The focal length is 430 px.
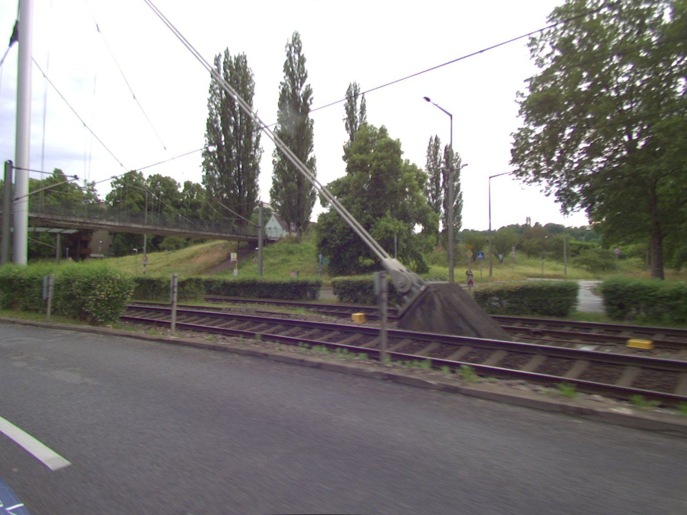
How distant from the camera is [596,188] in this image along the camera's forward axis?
2320cm

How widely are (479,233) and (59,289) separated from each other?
238ft

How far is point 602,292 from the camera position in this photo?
12720 millimetres

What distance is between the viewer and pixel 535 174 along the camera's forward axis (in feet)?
86.4

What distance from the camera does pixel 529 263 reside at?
73.1 meters

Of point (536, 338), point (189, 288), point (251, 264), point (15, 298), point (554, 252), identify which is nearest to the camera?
point (536, 338)

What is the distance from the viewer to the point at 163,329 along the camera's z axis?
11959mm

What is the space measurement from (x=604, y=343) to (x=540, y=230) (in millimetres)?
78481

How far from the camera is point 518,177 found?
2887 cm

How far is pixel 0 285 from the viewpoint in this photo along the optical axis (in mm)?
14446

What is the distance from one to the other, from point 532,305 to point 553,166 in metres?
16.5

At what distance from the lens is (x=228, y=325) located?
12334mm

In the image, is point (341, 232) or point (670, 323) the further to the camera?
point (341, 232)

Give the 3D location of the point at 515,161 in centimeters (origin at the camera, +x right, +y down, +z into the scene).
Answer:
(1158, -630, 2960)

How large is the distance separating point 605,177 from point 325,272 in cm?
2842

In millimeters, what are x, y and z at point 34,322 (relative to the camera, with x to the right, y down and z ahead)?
(-8256, 1693, 11029)

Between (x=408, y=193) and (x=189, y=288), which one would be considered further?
(x=408, y=193)

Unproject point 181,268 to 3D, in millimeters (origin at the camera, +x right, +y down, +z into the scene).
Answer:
(-22220, 1417, 57753)

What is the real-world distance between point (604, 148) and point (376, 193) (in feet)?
79.0

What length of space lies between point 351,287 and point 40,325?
11545mm

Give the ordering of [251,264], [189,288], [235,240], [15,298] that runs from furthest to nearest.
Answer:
[235,240] → [251,264] → [189,288] → [15,298]

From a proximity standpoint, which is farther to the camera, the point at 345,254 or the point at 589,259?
the point at 589,259

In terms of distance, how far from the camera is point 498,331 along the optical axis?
9.91 metres
